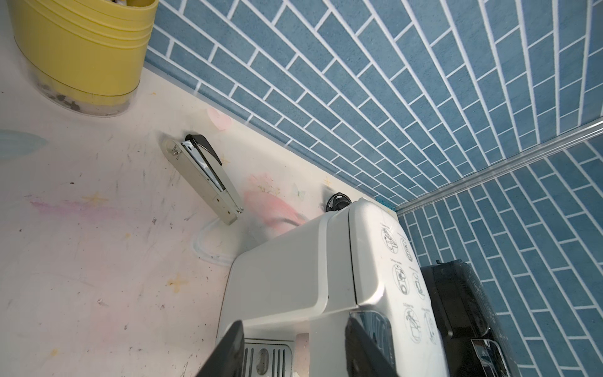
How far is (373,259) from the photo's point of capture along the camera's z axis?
0.162 meters

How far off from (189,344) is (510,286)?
0.885 m

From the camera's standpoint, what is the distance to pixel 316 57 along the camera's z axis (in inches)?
15.39

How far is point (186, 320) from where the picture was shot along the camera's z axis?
0.271 metres

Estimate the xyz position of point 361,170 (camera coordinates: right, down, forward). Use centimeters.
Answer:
(22.8, -9.8, 71.6)

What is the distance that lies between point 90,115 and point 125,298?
0.765ft

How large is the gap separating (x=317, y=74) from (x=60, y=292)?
477 millimetres

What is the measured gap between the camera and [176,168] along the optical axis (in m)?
0.335

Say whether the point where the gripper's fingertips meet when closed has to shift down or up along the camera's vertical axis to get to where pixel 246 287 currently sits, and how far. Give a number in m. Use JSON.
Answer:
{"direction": "down", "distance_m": 0.053}

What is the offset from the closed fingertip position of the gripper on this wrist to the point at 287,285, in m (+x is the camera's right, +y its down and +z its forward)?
(-0.007, 0.028, 0.118)

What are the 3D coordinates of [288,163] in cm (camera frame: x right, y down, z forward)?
(-1.5, -8.9, 53.4)

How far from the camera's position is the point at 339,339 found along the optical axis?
0.157 meters

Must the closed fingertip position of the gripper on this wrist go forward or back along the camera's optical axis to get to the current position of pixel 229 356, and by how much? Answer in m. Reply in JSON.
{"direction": "back", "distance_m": 0.026}

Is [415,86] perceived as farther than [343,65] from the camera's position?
Yes

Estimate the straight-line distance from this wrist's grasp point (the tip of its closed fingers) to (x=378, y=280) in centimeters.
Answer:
8.3

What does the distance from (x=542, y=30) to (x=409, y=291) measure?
54.7 centimetres

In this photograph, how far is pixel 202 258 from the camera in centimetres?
31.2

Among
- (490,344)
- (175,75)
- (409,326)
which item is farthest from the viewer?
(175,75)

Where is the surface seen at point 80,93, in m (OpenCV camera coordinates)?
(-0.260, -0.124, 0.256)

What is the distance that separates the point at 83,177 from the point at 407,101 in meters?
0.609

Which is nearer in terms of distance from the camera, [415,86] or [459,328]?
[459,328]

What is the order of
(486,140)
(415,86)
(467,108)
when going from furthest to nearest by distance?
(486,140)
(467,108)
(415,86)

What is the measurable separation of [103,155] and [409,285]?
1.255ft

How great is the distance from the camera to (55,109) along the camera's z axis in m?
0.263

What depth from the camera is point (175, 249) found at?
0.293 meters

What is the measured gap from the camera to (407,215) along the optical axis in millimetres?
933

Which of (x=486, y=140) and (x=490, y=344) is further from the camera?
(x=486, y=140)
